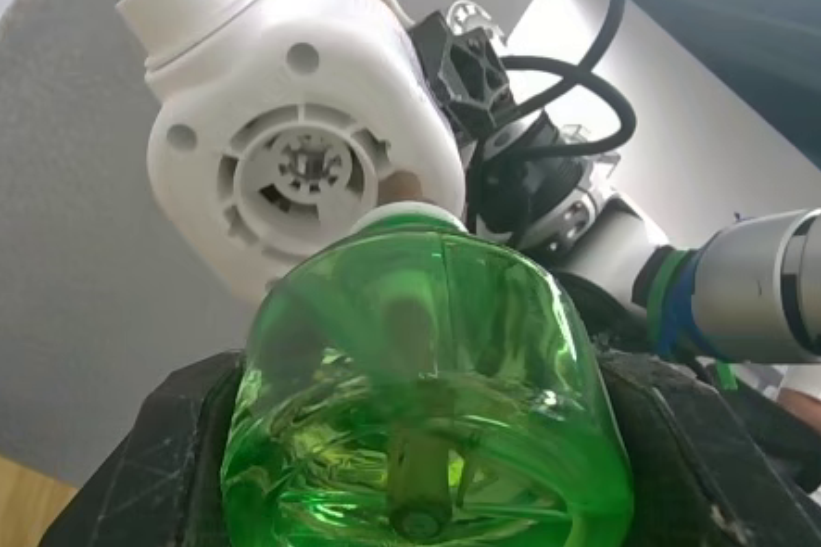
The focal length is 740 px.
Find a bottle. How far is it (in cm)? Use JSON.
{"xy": [416, 421], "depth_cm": 7.1}
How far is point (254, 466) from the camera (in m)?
0.075
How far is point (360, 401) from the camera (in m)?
0.071
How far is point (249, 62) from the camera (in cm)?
11.8
